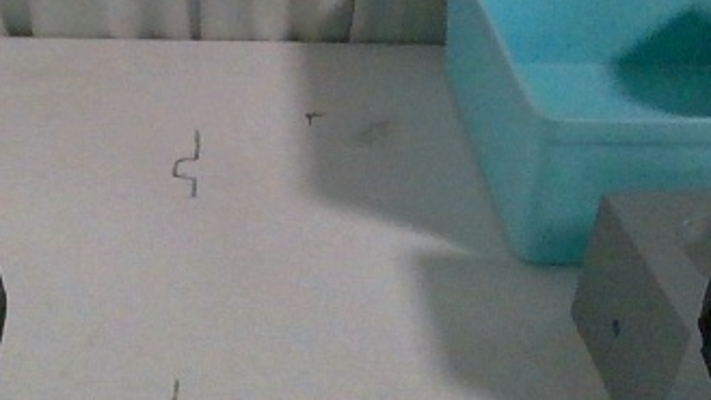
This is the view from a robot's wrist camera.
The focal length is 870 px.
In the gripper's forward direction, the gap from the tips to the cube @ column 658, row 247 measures 21.3cm.
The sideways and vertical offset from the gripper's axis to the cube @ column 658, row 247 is 16.7cm right and 17.8cm down.
